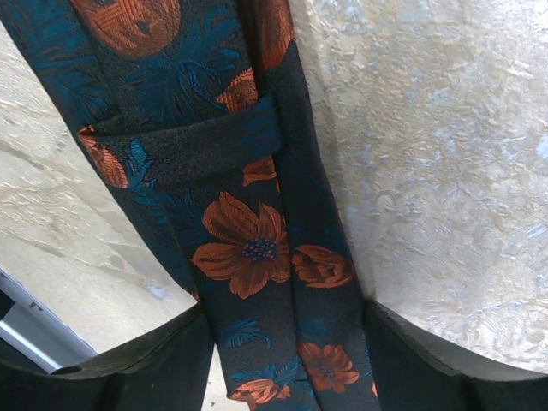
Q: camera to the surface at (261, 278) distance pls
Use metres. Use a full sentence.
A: From the lens, the surface at (261, 278) is about 0.119 m away.
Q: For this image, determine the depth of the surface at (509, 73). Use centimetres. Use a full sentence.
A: In camera coordinates, the surface at (509, 73) has a depth of 8.5 cm.
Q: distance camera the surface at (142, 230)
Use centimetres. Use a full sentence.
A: The depth of the surface at (142, 230) is 11.4 cm.
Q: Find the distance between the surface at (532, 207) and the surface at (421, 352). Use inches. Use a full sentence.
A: The vector from the surface at (532, 207) to the surface at (421, 352) has a length of 2.4 in.
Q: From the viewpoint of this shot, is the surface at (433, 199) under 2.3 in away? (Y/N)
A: N
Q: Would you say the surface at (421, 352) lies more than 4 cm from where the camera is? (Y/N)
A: Y
